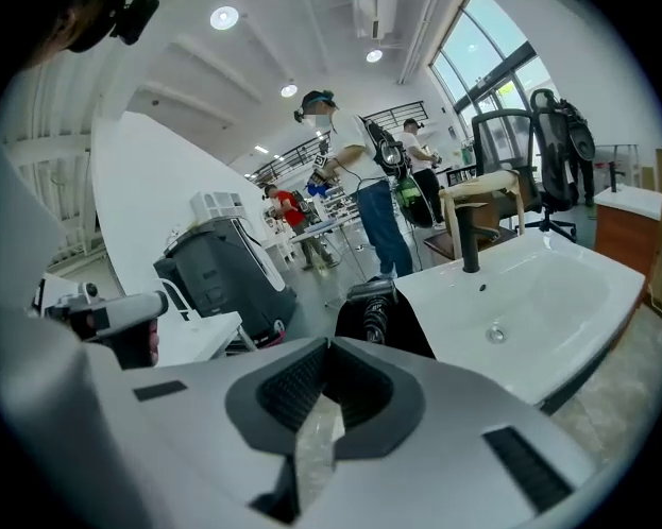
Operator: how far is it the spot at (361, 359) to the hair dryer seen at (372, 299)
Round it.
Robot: It comes to 0.3 meters.
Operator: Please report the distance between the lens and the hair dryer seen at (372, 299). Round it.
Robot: Depth: 0.4 meters.
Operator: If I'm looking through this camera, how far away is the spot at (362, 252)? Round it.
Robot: I'd say 2.4 meters.
